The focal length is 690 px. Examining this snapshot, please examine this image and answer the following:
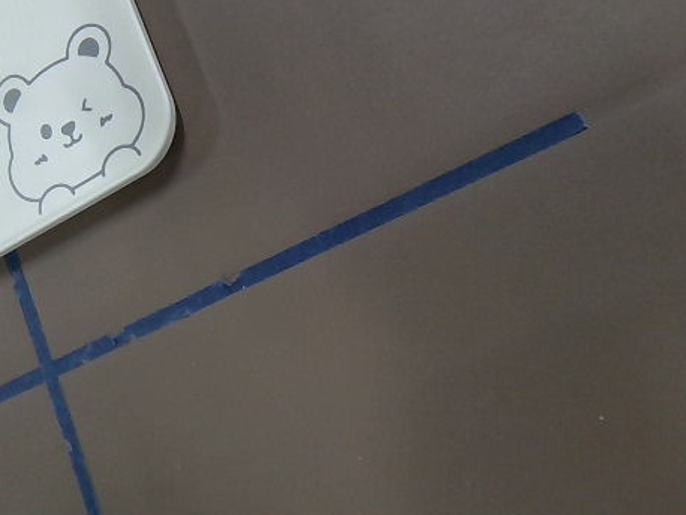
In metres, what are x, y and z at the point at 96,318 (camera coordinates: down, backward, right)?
(0.035, -0.398, -0.143)

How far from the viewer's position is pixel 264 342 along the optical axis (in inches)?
14.42

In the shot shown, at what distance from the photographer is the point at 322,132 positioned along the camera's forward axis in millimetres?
356

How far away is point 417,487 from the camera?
342mm

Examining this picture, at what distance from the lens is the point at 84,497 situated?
40.0cm

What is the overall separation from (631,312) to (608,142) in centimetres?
7.6

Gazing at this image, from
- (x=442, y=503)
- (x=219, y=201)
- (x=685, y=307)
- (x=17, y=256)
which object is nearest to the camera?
(x=685, y=307)

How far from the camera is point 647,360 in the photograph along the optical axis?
311 mm

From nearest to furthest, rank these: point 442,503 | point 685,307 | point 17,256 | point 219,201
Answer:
point 685,307, point 442,503, point 219,201, point 17,256

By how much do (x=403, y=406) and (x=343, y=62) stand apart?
0.176 metres

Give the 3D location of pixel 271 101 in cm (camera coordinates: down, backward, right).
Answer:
(-8.4, -36.5, -3.8)

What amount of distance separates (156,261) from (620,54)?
25.9cm

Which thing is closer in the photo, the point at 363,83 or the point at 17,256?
the point at 363,83

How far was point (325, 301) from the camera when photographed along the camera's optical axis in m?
0.356

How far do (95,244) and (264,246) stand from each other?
10.8 cm

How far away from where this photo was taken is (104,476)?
39.6 centimetres

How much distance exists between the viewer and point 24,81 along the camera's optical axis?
1.355 feet

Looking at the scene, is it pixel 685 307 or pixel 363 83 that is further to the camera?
pixel 363 83

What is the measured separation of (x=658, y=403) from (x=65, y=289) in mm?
319

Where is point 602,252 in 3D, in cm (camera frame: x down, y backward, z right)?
(-0.3, -31.6, 11.6)

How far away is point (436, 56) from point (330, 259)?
114 mm

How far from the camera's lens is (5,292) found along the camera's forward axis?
419 millimetres

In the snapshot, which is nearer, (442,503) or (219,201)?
(442,503)
